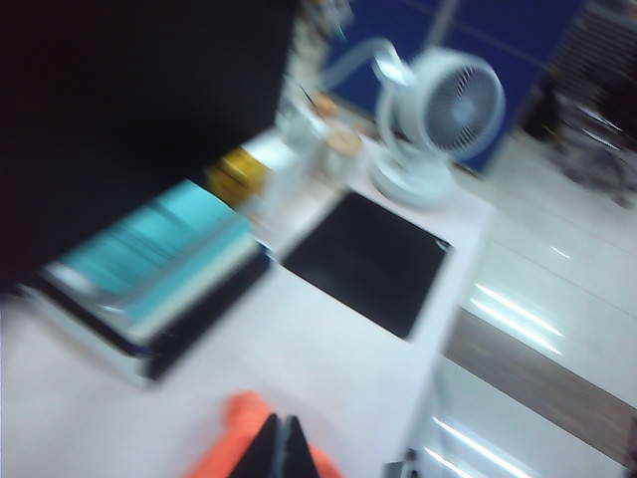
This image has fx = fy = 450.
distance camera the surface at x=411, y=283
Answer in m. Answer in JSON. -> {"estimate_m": 0.88}
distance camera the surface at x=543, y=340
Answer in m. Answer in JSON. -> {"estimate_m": 1.95}
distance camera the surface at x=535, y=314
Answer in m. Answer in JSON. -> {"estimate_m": 2.06}
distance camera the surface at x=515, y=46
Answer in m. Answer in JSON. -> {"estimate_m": 2.25}
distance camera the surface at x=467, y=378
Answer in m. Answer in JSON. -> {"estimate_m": 1.70}
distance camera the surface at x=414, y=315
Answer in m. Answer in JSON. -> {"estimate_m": 0.82}
